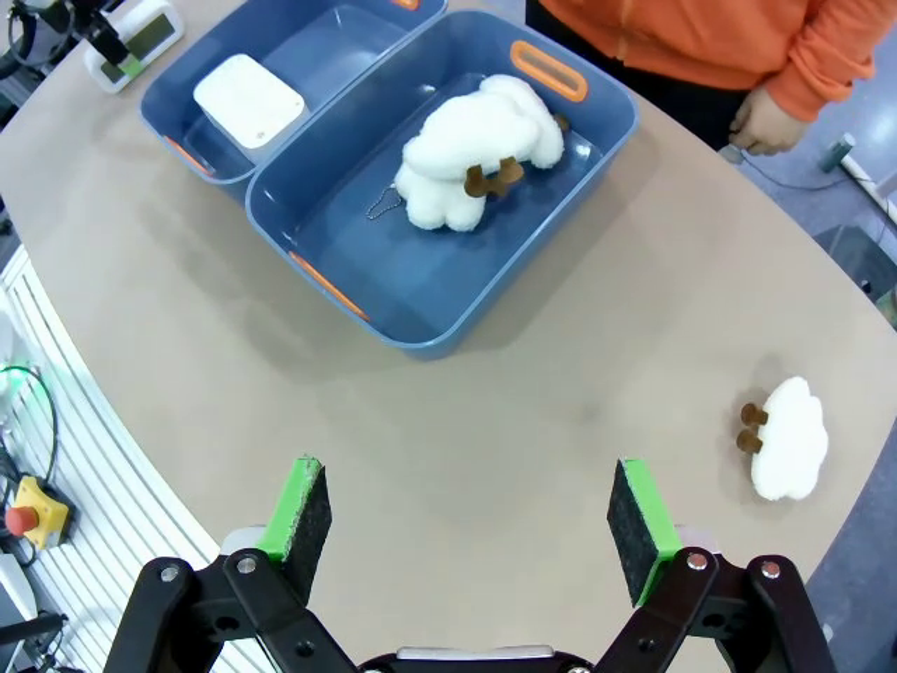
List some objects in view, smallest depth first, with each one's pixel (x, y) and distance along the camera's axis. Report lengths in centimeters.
white sheep plush toy: [786, 438], 35.0 cm
white sheep plush toy: [473, 146], 37.2 cm
white digital device: [248, 104], 41.4 cm
blue plastic bin: [419, 292], 41.9 cm
white digital device: [152, 27], 48.0 cm
blue plastic bin: [317, 48], 49.0 cm

